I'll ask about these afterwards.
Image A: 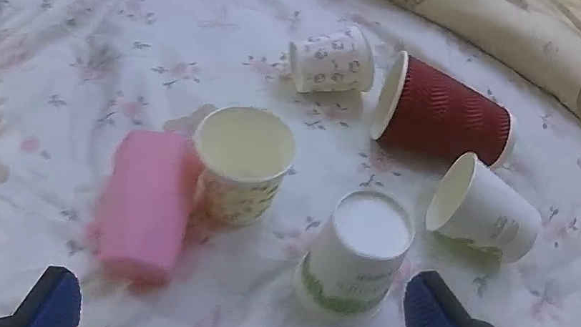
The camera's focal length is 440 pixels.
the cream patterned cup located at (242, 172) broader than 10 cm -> nope
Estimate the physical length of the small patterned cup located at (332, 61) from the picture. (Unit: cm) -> 8.2 cm
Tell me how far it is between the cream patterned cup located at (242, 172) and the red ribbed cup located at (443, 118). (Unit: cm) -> 19.0 cm
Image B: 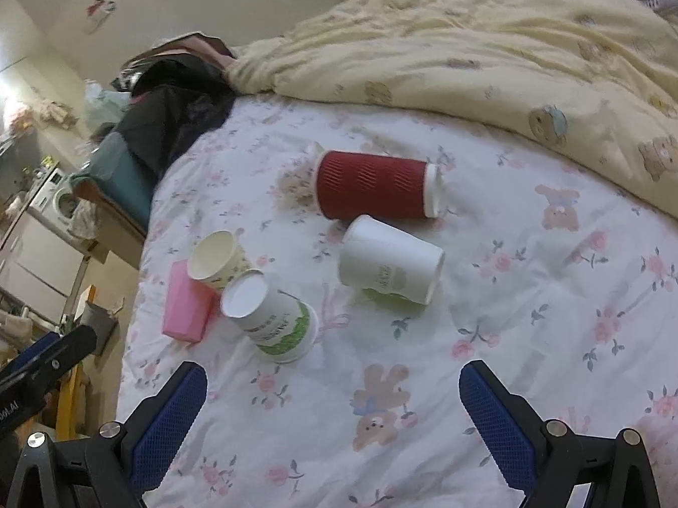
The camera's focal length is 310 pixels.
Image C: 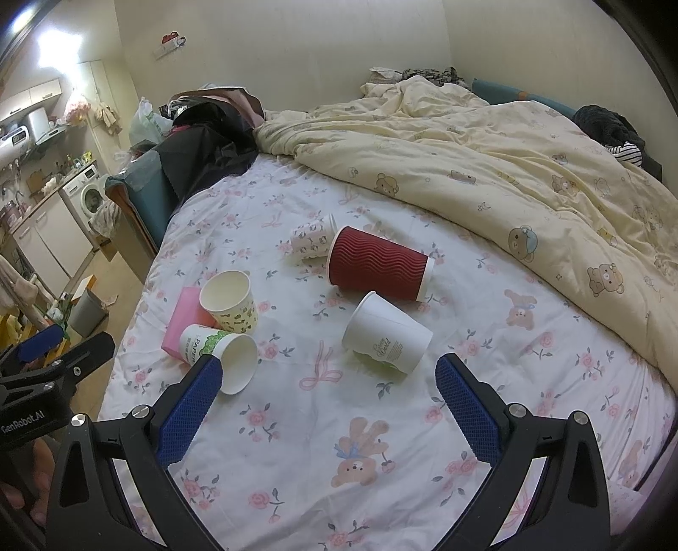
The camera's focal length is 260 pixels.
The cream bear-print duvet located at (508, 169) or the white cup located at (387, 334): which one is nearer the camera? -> the white cup
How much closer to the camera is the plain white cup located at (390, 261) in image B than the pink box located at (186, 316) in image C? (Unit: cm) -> 5.4 cm
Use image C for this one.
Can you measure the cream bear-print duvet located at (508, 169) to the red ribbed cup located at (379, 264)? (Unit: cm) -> 40.8 cm
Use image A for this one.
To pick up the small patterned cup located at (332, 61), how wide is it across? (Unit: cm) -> 5.7 cm
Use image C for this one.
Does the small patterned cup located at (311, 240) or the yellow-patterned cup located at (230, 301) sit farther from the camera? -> the small patterned cup
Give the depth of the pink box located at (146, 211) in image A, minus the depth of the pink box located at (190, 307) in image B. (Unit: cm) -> -6.9 cm
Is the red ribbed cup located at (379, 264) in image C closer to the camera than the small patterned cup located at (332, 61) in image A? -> yep
